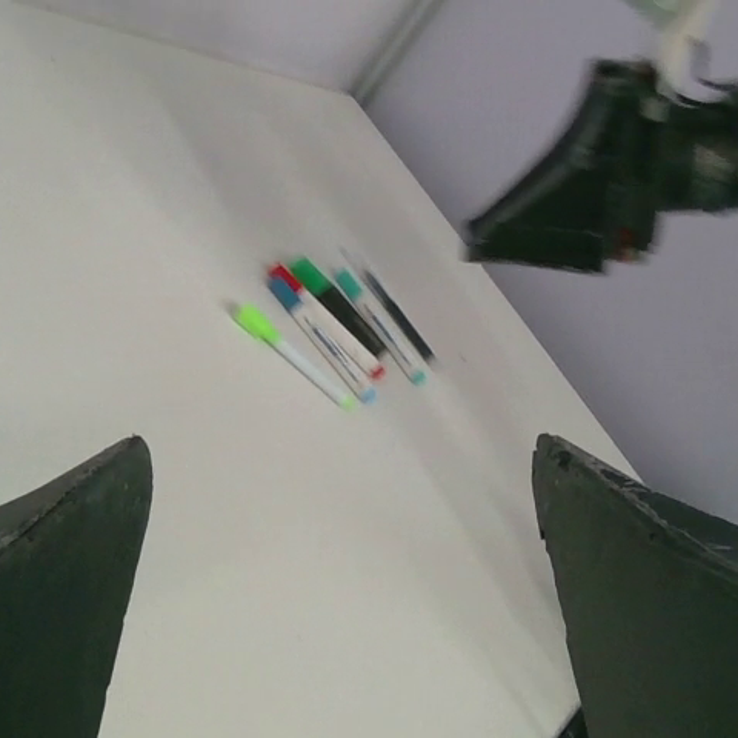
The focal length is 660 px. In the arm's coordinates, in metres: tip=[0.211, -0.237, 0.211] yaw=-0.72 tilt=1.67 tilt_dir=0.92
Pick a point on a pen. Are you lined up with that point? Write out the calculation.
Pen: at (248, 315)
Where the gripper would land if lowered straight down: (53, 718)
Error right in the picture ≈ 0.049 m
Error up in the picture ≈ 0.277 m
Picture right, in the arm's axes = (cos(yaw), sin(yaw)) = (cos(-0.72), sin(-0.72)) = (0.752, -0.659)
Picture up, in the arm's axes = (-sin(yaw), cos(yaw)) = (0.659, 0.752)
Move = error right × picture right + error up × picture up = 0.049 × (0.752, -0.659) + 0.277 × (0.659, 0.752) = (0.219, 0.176) m
Goal = tip + move = (0.211, -0.237) + (0.219, 0.176) = (0.430, -0.061) m
Length of the move = √(0.219² + 0.176²) = 0.281 m
Lined up (within 0.02 m)? 0.281 ≥ 0.02, so no
